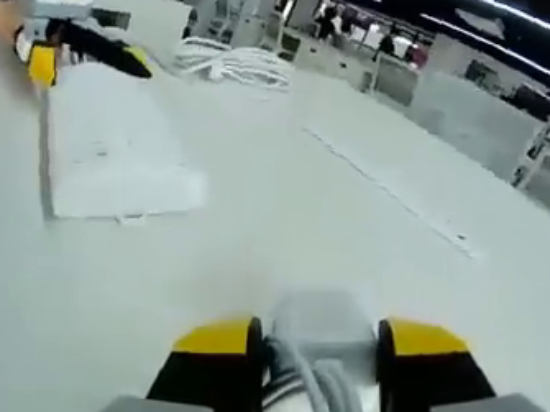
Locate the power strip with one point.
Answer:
[110, 133]

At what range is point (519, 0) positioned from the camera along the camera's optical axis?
309.0 cm

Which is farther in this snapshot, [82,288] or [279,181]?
[279,181]

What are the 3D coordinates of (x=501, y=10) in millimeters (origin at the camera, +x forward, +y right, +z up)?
(3506, 3112, 2713)

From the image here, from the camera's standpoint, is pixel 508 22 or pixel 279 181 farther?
pixel 508 22

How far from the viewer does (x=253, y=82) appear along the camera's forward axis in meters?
0.585

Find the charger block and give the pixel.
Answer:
[320,315]

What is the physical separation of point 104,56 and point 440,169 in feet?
1.808

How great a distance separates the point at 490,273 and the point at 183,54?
518mm

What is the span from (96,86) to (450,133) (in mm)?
1123

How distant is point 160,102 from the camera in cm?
37.1

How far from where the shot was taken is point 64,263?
0.500 feet

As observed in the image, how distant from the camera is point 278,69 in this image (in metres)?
0.594

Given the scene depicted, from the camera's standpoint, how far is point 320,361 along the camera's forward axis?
0.102 meters

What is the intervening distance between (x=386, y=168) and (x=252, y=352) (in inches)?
15.71

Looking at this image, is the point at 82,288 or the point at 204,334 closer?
the point at 204,334

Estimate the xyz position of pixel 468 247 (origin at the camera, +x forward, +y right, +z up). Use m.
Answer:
(0.335, 0.209, -0.049)

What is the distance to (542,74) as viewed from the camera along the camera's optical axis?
12.302 feet

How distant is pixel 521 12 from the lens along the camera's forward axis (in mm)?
3291
